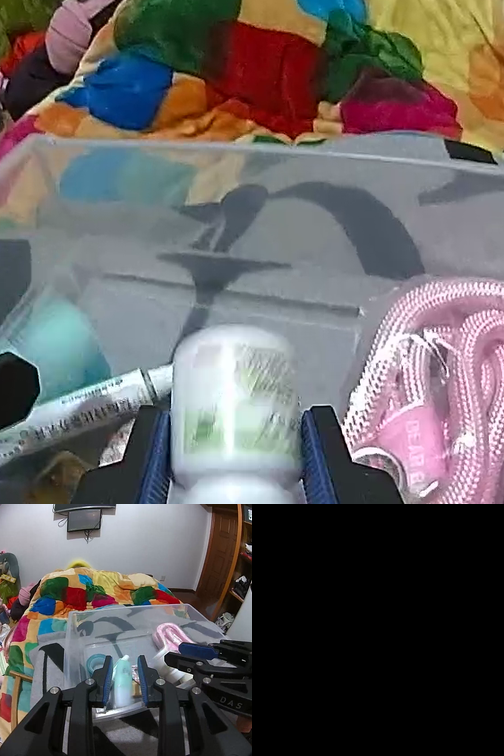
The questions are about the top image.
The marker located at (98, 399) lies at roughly 7.1 in from the camera.
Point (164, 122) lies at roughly 23.5 in from the camera.
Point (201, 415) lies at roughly 4.1 in from the camera.
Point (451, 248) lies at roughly 7.5 in from the camera.
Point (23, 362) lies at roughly 4.8 in from the camera.
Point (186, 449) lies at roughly 4.0 in from the camera.
